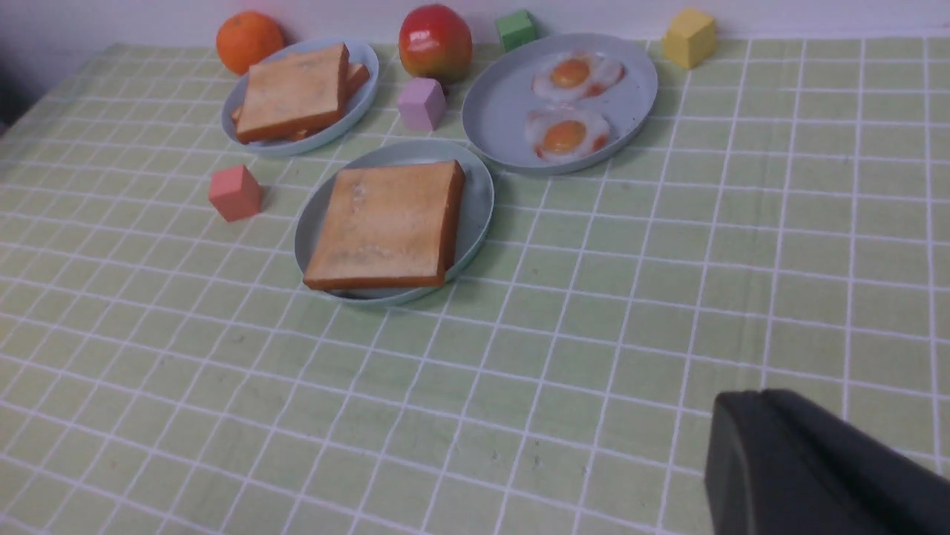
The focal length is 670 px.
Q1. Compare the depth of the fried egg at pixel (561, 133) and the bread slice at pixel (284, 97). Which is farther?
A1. the bread slice

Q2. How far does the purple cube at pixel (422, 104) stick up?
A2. 4 cm

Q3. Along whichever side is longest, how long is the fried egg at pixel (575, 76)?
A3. 9 cm

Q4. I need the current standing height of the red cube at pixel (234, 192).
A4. 4 cm

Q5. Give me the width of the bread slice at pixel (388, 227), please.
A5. 12 cm

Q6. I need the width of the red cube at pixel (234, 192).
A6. 5 cm

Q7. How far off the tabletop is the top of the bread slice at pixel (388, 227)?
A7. 5 cm

